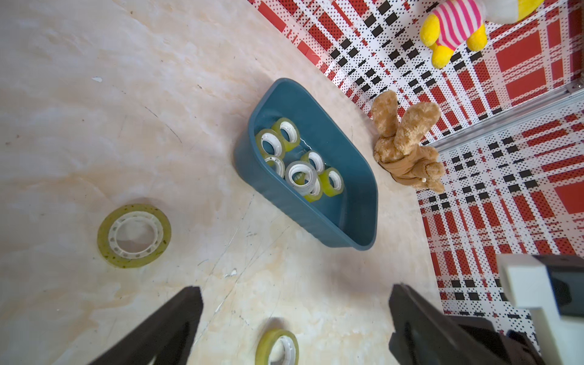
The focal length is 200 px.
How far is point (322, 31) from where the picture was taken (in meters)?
0.494

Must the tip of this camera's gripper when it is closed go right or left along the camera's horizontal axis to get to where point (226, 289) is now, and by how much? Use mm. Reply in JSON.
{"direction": "left", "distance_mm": 70}

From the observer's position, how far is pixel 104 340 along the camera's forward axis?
0.484 feet

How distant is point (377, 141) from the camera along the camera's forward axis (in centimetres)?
57.7

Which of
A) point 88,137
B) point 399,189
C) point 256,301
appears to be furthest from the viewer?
point 399,189

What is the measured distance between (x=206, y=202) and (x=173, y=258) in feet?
0.198

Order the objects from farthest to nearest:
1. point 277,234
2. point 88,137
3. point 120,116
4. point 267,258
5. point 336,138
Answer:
point 336,138, point 277,234, point 267,258, point 120,116, point 88,137

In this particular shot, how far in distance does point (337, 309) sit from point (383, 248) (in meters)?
0.201

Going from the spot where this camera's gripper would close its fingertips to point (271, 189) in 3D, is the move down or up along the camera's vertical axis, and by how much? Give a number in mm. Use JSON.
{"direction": "up", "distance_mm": 40}

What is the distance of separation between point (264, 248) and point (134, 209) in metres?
0.142

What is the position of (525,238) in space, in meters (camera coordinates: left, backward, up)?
(-0.611, -0.540, -0.143)

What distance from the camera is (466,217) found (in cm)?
65.2

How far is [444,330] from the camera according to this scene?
0.218 ft

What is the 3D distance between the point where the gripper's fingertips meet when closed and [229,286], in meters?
0.148

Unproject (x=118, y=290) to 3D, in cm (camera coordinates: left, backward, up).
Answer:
(13.7, -16.0, -8.1)

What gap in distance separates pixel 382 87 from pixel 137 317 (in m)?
0.698

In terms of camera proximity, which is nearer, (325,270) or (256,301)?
(256,301)

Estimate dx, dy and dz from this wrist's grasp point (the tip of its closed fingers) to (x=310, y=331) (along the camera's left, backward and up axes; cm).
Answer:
(-2.0, -16.8, -13.1)

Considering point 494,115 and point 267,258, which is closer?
point 267,258

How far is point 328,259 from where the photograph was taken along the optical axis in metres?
0.327

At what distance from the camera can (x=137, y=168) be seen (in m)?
0.193

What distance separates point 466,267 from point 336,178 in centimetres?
55.1

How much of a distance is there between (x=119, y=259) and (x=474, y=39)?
61.5 cm

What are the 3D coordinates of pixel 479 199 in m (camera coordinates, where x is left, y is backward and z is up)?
(-0.582, -0.643, -0.058)

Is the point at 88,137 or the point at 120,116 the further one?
the point at 120,116

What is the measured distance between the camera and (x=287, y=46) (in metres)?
0.455

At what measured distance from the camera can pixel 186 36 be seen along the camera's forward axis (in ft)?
0.915
